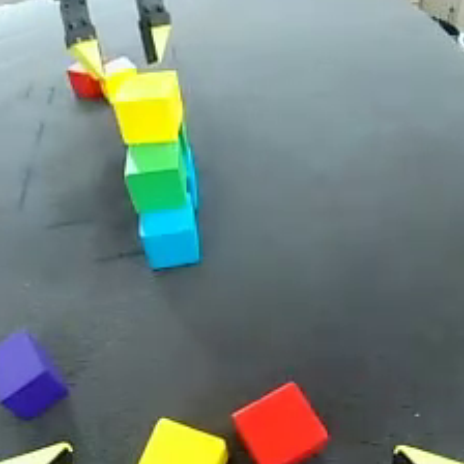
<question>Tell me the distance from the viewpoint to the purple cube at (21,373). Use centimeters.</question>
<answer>19.6</answer>
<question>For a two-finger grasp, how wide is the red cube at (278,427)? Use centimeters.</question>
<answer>3.3</answer>
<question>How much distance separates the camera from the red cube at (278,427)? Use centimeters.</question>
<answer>17.8</answer>
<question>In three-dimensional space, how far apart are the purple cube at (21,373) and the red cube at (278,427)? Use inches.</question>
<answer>5.0</answer>
